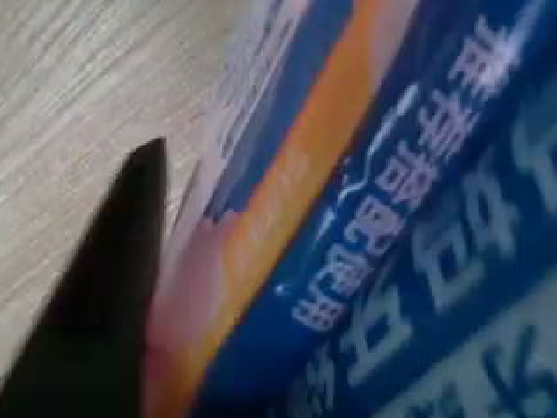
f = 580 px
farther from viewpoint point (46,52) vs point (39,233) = Point (39,233).
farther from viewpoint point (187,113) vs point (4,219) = Point (4,219).
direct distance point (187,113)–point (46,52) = 4.9 cm.
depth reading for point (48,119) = 18.2 cm.
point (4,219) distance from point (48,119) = 4.6 cm.
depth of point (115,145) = 18.1 cm.
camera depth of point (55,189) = 19.3 cm.
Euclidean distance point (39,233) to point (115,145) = 4.9 cm.
